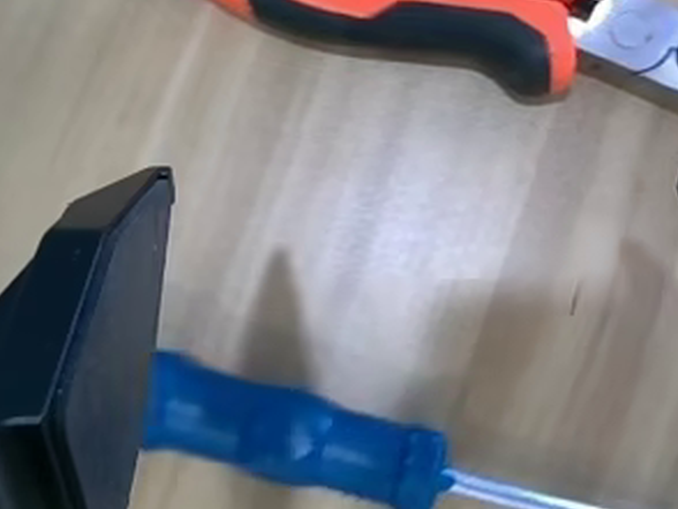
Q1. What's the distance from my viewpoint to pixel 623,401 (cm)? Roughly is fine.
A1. approx. 19 centimeters

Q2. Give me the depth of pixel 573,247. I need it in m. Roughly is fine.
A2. approx. 0.20 meters

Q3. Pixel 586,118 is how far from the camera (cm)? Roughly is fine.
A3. approx. 20 centimeters

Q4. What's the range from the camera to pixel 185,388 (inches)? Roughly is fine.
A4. approx. 8 inches

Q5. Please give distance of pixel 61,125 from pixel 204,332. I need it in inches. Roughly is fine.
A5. approx. 2 inches

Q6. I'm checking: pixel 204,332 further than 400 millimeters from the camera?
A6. nope

